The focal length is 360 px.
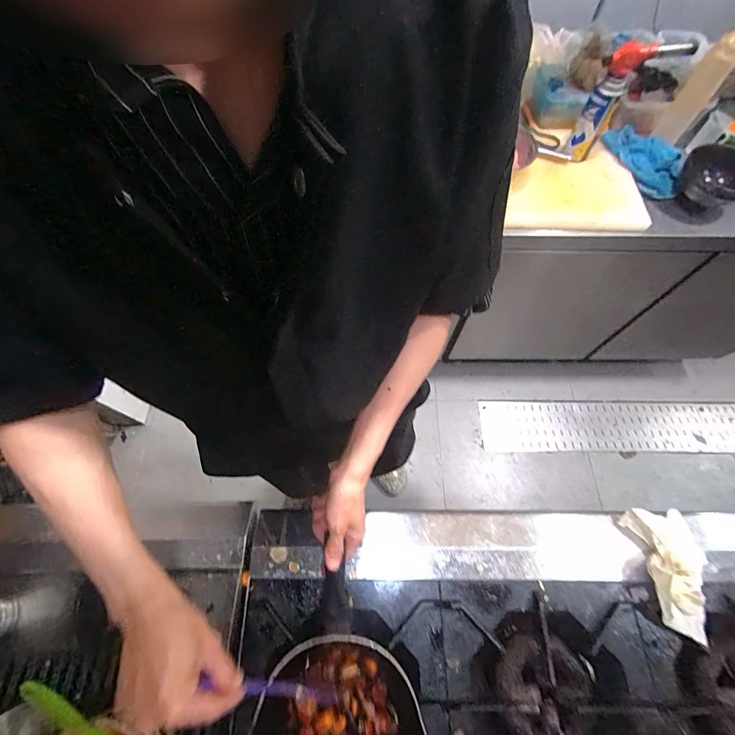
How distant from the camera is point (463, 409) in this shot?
1671mm

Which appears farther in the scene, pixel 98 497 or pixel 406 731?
pixel 406 731

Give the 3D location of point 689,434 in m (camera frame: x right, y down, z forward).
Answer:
(1.518, 0.318, 1.686)

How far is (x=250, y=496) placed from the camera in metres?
0.636

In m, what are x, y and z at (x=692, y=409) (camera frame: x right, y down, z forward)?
(1.615, 0.209, 1.774)

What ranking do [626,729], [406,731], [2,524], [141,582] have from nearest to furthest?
1. [141,582]
2. [406,731]
3. [626,729]
4. [2,524]

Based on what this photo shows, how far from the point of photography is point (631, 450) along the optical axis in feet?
5.322

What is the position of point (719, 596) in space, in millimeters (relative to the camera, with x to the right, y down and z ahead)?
(565, 368, 573)

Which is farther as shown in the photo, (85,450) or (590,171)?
(590,171)

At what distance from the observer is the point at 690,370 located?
191.8 cm

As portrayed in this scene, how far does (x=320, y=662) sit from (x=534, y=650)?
1.053ft

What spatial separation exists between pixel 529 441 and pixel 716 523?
39.11 inches

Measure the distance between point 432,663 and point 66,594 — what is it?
2.111 feet

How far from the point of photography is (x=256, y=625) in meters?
0.541

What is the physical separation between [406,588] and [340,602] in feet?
0.422

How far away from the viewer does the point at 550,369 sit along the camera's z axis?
1819 millimetres

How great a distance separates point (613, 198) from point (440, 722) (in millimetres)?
1222

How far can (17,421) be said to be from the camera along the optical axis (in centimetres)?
33.0

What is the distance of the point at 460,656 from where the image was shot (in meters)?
0.536

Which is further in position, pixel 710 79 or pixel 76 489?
pixel 710 79

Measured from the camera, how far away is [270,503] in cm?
63.3

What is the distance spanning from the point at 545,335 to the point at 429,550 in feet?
5.306

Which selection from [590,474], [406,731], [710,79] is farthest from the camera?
[590,474]
